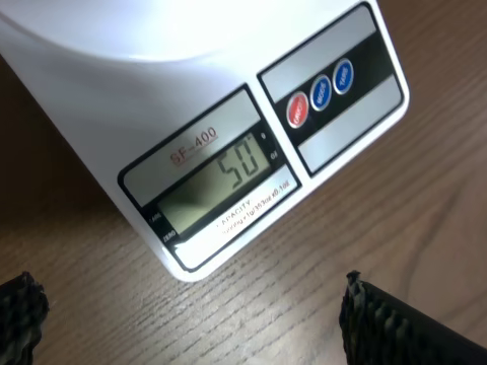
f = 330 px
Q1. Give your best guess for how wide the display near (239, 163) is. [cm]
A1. 1.7 centimeters

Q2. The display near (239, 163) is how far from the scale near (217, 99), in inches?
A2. 1.1 inches

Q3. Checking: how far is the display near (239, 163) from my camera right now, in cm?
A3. 14.5 centimeters

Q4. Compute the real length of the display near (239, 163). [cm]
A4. 5.1 centimeters

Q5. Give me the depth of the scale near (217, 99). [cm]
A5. 13.7 centimeters

